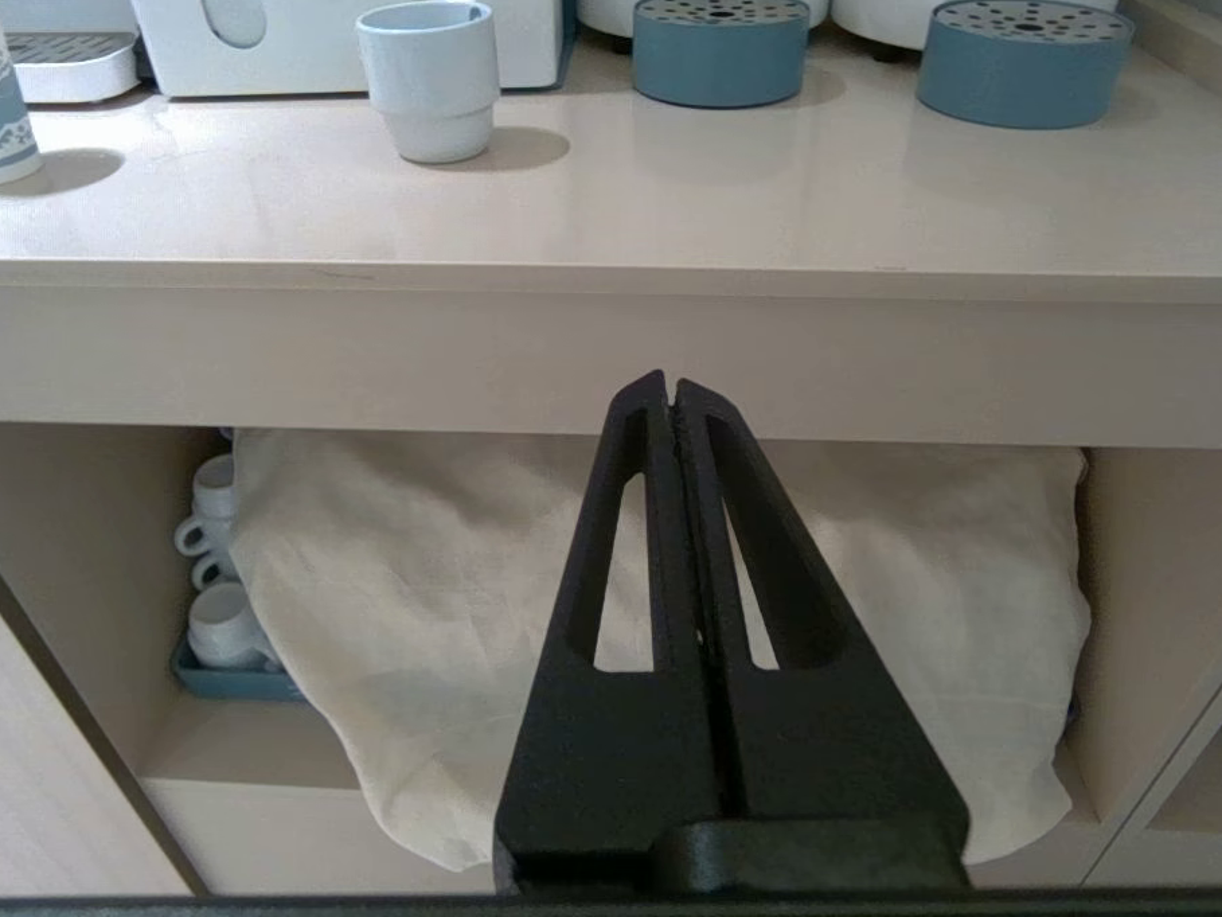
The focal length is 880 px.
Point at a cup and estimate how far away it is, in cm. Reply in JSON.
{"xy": [429, 45], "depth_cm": 46.0}
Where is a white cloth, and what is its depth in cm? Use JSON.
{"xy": [406, 529], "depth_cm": 72.6}
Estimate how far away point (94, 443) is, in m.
0.677
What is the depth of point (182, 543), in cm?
79.0
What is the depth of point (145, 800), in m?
0.773
